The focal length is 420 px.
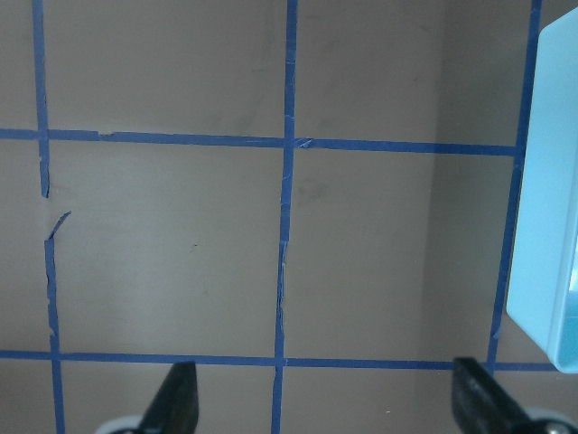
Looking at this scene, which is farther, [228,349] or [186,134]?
[228,349]

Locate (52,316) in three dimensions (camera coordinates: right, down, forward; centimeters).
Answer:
(-25.8, 10.7, 45.5)

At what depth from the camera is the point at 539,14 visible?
1.330 ft

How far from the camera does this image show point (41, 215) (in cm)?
43.5

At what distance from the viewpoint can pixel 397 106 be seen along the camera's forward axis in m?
0.42

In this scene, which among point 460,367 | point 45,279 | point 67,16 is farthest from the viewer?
point 45,279

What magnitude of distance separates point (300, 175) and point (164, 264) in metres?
0.17

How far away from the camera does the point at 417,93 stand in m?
0.42

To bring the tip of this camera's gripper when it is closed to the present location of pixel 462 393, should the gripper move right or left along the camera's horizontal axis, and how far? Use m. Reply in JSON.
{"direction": "right", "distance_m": 0.044}

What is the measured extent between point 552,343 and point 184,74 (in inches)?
16.55

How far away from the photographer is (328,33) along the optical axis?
40.6 cm

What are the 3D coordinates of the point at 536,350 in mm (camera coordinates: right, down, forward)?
(276, 150, 471)

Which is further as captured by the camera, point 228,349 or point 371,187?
point 228,349

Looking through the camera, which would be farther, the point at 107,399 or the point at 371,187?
the point at 107,399

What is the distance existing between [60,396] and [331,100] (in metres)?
0.44

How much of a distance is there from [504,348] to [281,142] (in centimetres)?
33.7

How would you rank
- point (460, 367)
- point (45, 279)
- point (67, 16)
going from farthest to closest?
point (45, 279)
point (67, 16)
point (460, 367)

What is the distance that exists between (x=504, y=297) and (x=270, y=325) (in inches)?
10.14

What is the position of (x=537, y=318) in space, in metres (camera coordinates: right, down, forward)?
(0.232, 0.096, 0.394)

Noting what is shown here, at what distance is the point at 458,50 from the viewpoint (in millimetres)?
411

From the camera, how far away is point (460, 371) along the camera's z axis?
0.452 feet

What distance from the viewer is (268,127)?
422 millimetres

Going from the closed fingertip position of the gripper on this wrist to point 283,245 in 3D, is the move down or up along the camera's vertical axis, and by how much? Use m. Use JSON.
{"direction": "up", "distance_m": 0.028}

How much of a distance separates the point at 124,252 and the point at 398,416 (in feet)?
1.18

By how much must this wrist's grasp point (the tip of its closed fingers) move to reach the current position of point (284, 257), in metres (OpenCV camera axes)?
(-0.018, -0.015, 0.287)

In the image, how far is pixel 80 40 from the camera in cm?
40.4

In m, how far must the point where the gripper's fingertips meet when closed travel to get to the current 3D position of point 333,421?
0.37
